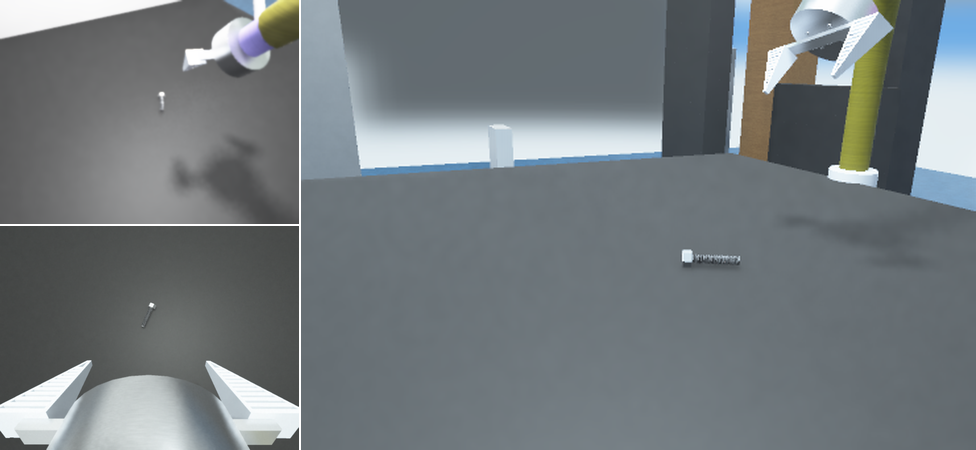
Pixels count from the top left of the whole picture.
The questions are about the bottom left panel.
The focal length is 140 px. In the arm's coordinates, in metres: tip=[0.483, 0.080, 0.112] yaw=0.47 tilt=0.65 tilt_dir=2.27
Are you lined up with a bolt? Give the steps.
Bolt: at (148, 313)
Where the gripper would land if it went straight down: (163, 363)
Offset right in the image ~ -0.031 m
Offset up in the image ~ 0.114 m
Image right, in the arm's axes = (cos(yaw), sin(yaw)) = (cos(0.47), sin(0.47)) = (0.892, 0.453)
Image up, in the arm's axes = (-sin(yaw), cos(yaw)) = (-0.453, 0.892)
Move = offset right * image right + offset up * image up = -0.031 * (0.892, 0.453) + 0.114 * (-0.453, 0.892) = (-0.079, 0.088) m
Goal = tip + move = (0.483, 0.080) + (-0.079, 0.088) = (0.404, 0.168) m
Length of the move = sqrt((-0.079)**2 + 0.088**2) = 0.118 m
Lined up (within 0.02 m)? 0.118 >= 0.02, so no
